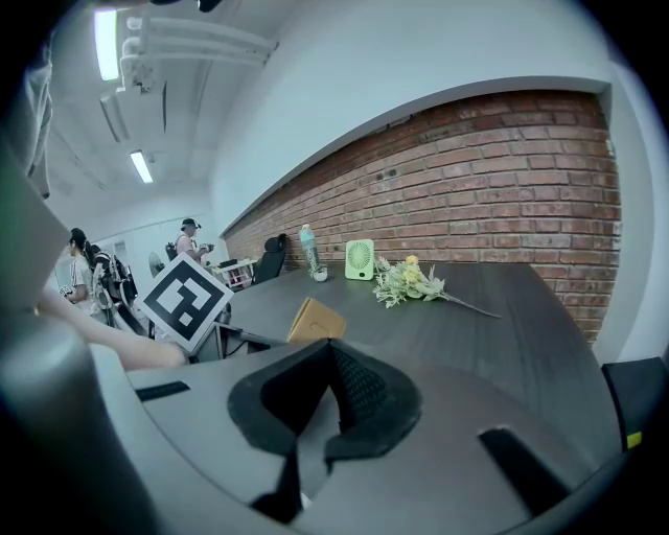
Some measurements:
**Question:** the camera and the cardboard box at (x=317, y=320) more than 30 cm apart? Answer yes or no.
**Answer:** No.

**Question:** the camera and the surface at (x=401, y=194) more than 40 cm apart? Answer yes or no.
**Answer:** Yes.

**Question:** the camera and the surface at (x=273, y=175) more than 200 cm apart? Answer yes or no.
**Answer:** No.

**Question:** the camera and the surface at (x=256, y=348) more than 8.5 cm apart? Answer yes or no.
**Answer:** Yes.

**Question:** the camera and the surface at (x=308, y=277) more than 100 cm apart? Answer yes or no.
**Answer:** No.

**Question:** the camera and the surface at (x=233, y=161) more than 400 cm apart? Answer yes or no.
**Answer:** No.

